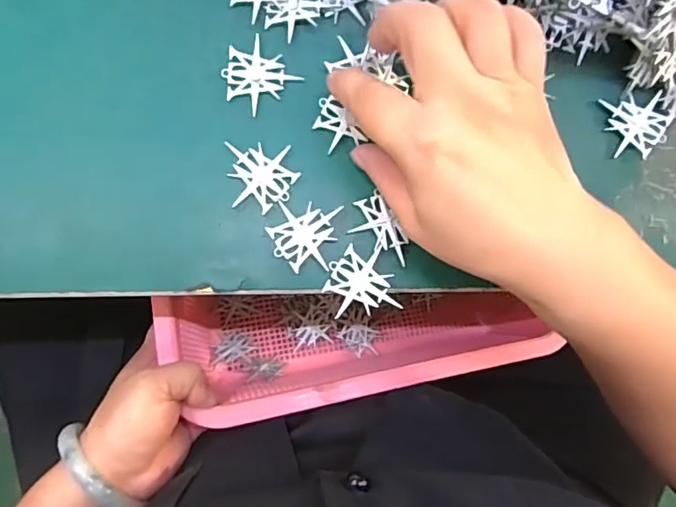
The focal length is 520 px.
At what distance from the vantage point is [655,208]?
296mm

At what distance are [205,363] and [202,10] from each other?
247 millimetres

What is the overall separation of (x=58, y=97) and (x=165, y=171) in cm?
6.5

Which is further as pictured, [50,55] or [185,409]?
[185,409]

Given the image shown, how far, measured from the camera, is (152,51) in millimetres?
269

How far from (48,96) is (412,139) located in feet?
0.617

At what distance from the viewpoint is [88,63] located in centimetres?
26.7

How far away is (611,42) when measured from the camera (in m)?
0.282

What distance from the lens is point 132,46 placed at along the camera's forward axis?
26.9 centimetres

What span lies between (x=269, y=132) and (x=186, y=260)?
0.078m

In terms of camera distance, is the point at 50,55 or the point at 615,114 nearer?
the point at 50,55

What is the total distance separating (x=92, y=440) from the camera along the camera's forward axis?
29.2 cm

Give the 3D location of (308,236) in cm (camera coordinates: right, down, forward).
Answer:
(-1.5, -0.9, 26.8)

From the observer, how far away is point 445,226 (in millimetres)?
220

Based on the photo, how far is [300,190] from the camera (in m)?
0.271

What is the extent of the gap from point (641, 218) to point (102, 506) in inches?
13.35

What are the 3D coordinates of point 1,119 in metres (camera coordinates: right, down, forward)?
(-0.168, -0.067, 0.259)

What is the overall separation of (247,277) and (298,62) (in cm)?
11.6

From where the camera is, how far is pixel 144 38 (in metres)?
0.270

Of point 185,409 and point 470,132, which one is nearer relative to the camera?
point 470,132

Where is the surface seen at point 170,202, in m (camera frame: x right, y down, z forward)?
(-0.085, -0.026, 0.265)

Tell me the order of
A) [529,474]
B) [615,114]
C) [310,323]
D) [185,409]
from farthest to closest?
[310,323], [529,474], [185,409], [615,114]

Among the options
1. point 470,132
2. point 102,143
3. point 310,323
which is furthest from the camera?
point 310,323
